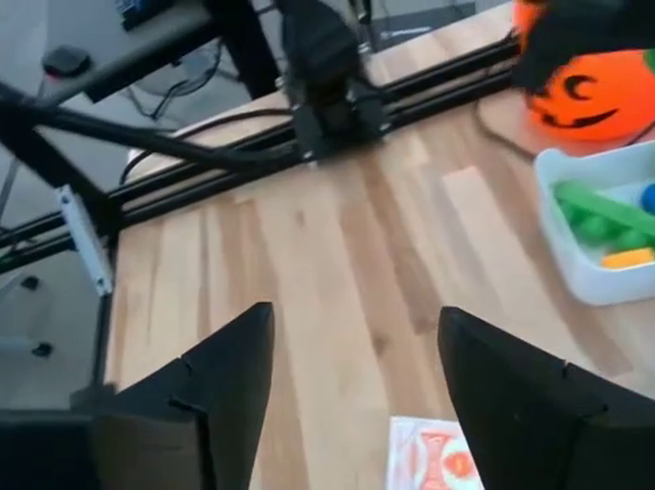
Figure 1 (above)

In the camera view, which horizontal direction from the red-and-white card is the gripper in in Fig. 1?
Left
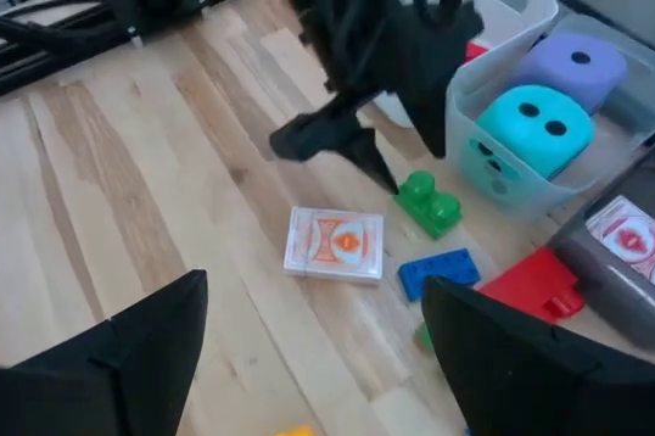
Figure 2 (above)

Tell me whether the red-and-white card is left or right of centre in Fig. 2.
Right
